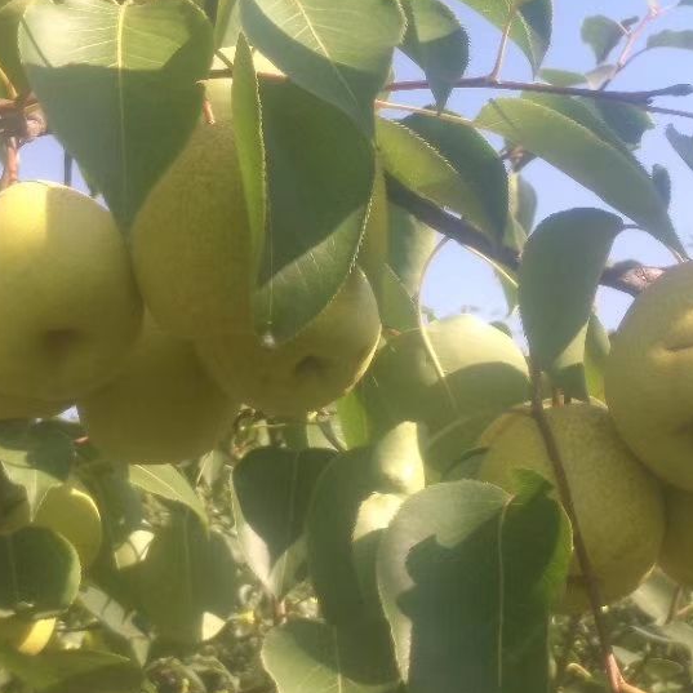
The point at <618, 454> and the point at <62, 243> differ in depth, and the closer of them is the point at <62, 243>.
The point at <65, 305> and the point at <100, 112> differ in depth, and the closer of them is the point at <100, 112>.
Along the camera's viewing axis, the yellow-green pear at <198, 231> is 49.2 centimeters out.
